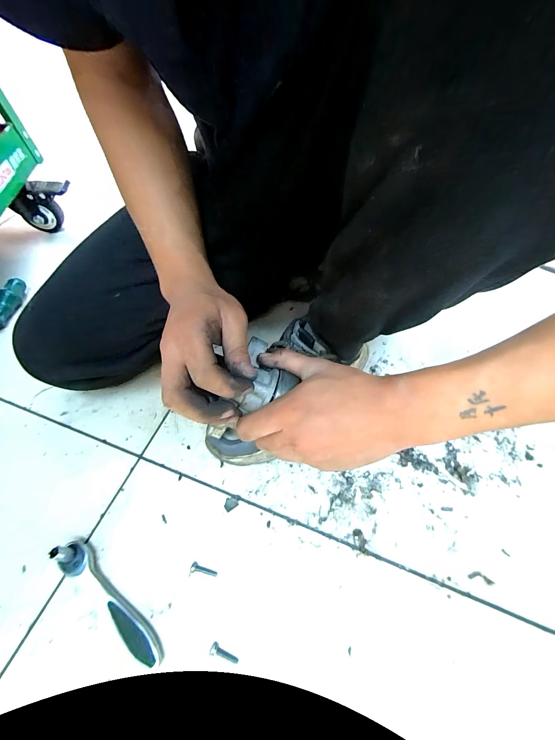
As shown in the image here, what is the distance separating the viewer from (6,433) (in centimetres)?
37.5

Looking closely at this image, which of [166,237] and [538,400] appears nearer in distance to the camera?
[538,400]

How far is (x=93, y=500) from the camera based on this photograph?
0.33 m

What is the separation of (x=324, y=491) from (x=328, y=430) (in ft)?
0.61

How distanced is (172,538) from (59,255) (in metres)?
0.66

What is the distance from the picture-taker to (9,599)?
0.925 feet

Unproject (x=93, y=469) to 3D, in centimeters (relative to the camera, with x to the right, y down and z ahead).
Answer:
(-23.4, 12.6, 35.4)

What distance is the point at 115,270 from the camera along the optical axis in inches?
12.98

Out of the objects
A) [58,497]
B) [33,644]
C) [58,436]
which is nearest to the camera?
[33,644]

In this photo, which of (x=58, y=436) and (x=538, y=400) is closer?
(x=538, y=400)

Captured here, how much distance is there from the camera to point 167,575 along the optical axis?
0.962ft

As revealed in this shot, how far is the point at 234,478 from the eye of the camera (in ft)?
1.14

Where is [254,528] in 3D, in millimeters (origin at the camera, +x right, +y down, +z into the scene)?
(-27, 181, 319)

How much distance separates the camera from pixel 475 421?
7.01 inches

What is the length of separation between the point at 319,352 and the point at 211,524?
0.23 m

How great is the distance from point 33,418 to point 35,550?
0.563 ft

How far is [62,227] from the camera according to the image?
0.62 meters

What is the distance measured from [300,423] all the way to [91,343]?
261 mm

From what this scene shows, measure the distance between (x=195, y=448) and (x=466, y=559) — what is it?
0.34m

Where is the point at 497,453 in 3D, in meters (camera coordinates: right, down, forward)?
(0.288, 0.109, 0.366)

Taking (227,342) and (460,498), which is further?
(460,498)

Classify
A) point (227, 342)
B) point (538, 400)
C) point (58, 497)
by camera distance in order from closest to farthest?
point (538, 400)
point (227, 342)
point (58, 497)

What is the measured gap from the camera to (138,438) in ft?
1.24
